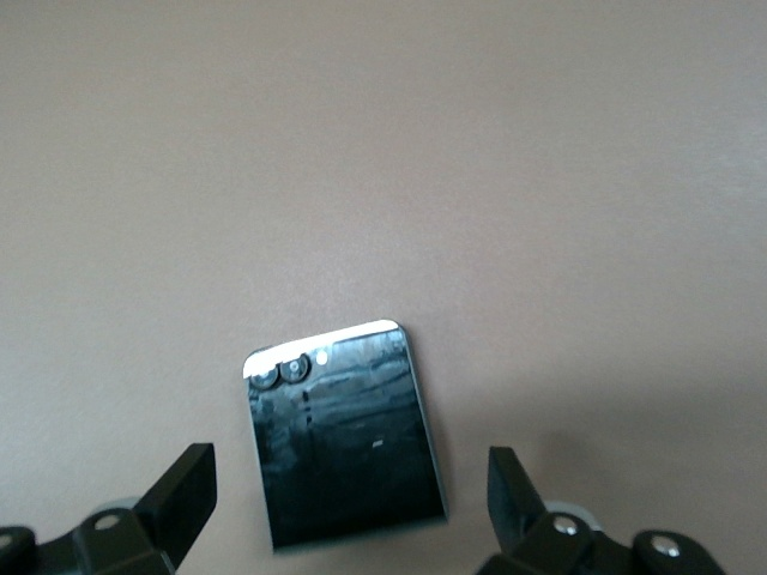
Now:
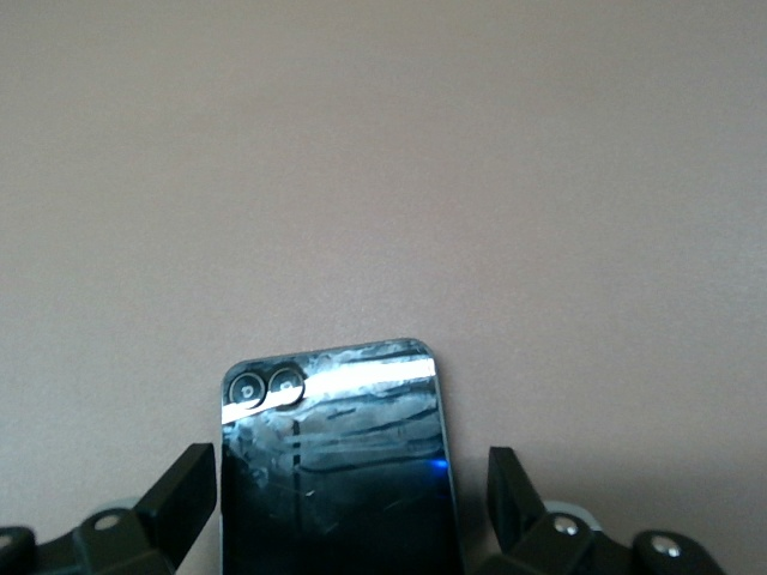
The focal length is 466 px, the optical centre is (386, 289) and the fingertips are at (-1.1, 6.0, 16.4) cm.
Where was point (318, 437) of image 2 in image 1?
[323, 401]
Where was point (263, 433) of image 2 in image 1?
[280, 402]
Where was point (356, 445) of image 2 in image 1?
[352, 403]
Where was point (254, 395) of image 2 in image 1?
[270, 375]
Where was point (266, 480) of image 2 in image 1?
[288, 437]
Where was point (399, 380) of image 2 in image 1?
[379, 352]
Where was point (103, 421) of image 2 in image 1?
[151, 405]
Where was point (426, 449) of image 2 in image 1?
[404, 402]
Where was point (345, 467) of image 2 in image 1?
[346, 420]
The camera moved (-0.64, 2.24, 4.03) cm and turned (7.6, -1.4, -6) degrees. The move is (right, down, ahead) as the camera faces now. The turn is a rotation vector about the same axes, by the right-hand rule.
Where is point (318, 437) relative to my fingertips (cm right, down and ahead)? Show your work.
Same point in image 1: (323, 401)
Lens distortion: small
Corrected for the turn = (323, 401) rotated by (-7.6, 1.4, 6) degrees = (317, 461)
Parallax in y = 461 - 437 = 24 px
Pixels from centre = 461 - 289 = 172 px
Depth = (focal length * move down - pixels from centre * move ahead) / parallax = (466 * 2.24 - 172 * 4.03) / 24 = (1043.84 - 693.16) / 24 = 350.68 / 24 = 14.6 cm
Right of the camera = (x - centre x) * depth / focal length = (318 - 386) * 14.6 / 466 = -2.1 cm
Down from the camera = (y - centre y) * depth / focal length = (437 - 289) * 14.6 / 466 = 4.6 cm
From the fingertips = (right, down, depth) - fingertips = (-2.1, 4.6, 14.6) - (-1.1, 6.0, 16.4) = (-1.0, -1.4, -1.8) cm
Would the fingertips close on that exact spot? maybe
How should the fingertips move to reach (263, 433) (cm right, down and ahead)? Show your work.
Same point in image 1: (280, 402)
Lens distortion: small
Corrected for the turn = (280, 402) rotated by (-7.6, 1.4, 6) degrees = (273, 457)
Parallax in y = 457 - 433 = 24 px
Pixels from centre = 457 - 289 = 168 px
Depth = (focal length * move down - pixels from centre * move ahead) / parallax = (466 * 2.24 - 168 * 4.03) / 24 = (1043.84 - 677.04) / 24 = 366.8 / 24 = 15.3 cm
Right of the camera = (x - centre x) * depth / focal length = (263 - 386) * 15.3 / 466 = -4.0 cm
Down from the camera = (y - centre y) * depth / focal length = (433 - 289) * 15.3 / 466 = 4.7 cm
From the fingertips = (right, down, depth) - fingertips = (-4.0, 4.7, 15.3) - (-1.1, 6.0, 16.4) = (-2.9, -1.3, -1.1) cm
Would the fingertips close on that exact spot? maybe
